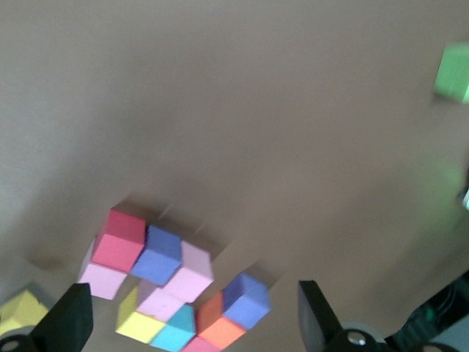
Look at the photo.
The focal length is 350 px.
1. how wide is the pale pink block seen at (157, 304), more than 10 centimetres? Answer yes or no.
no
